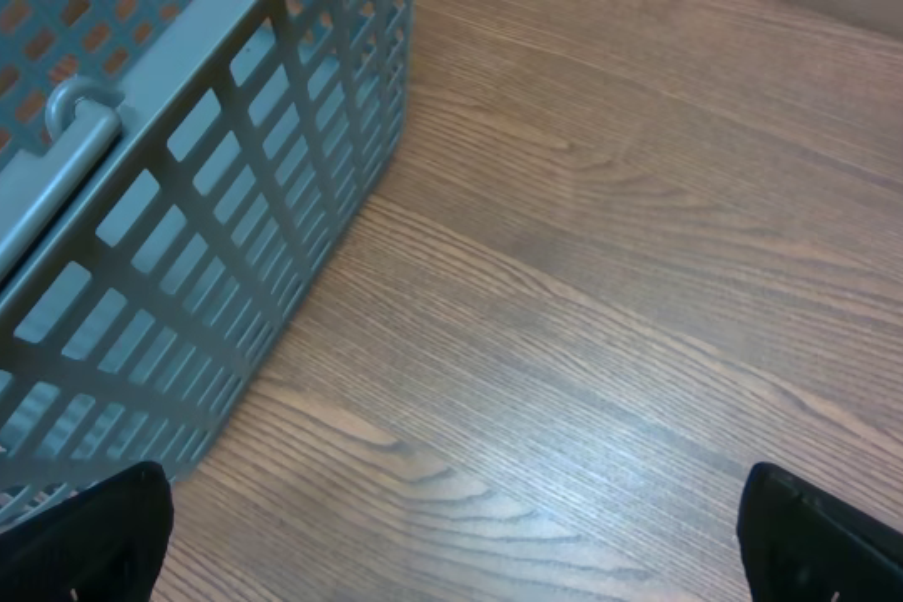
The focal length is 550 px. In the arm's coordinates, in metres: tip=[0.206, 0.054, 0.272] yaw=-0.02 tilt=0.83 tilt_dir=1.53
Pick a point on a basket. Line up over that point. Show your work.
Basket: at (178, 291)
Spot straight below the gripper: (430, 509)
Offset right in the image: about -0.107 m
Offset up in the image: about 0.081 m
Image right, in the arm's axes = (cos(yaw), sin(yaw)) = (cos(-0.02), sin(-0.02)) = (1.000, -0.020)
Image up, in the arm's axes = (-sin(yaw), cos(yaw)) = (0.020, 1.000)
Move = offset right * image right + offset up * image up = -0.107 * (1.000, -0.020) + 0.081 * (0.020, 1.000) = (-0.105, 0.083) m
Target = tip + move = (0.206, 0.054) + (-0.105, 0.083) = (0.101, 0.137) m
Length of the move = sqrt((-0.105)^2 + 0.083^2) = 0.134 m
Lined up before moving (within 0.02 m)? 0.134 >= 0.02, so no
